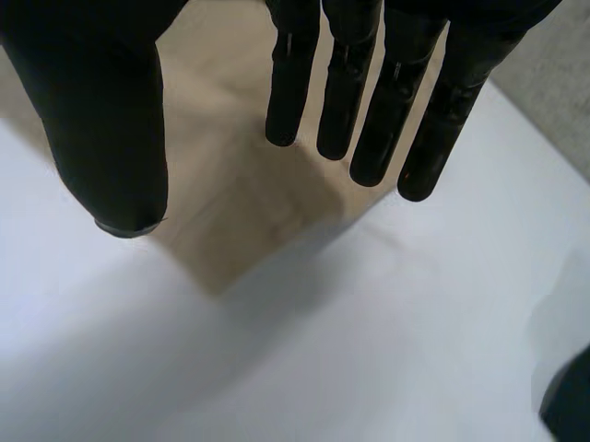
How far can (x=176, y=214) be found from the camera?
0.221m

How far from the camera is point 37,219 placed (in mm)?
184

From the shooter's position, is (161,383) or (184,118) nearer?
(161,383)

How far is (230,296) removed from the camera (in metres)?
0.209

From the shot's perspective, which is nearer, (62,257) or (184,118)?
(62,257)

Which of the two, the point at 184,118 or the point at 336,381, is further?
the point at 184,118

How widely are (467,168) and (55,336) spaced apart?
1.368ft

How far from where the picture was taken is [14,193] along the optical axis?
0.186 m

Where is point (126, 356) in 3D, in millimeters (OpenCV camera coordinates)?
(-78, 65, 170)

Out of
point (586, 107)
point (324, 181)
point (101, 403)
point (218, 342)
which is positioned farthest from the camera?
point (586, 107)

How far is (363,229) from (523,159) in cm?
36.6

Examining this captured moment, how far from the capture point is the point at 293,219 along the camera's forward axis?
26.0 centimetres

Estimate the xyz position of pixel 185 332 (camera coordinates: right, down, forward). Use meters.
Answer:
(-0.055, 0.059, 0.187)

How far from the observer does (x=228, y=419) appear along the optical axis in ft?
0.571

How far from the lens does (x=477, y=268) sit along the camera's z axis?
32.3cm

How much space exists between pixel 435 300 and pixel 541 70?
537mm

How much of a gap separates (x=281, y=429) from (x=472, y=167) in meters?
0.365

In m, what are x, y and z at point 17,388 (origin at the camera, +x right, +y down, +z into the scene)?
(-0.112, 0.070, 0.147)

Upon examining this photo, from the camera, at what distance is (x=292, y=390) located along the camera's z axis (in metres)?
0.195

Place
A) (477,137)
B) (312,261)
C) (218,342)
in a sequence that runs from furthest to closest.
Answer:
1. (477,137)
2. (312,261)
3. (218,342)

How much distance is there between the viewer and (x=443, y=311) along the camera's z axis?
0.909 ft

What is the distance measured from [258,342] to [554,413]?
0.770 ft

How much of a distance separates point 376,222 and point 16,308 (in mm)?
239
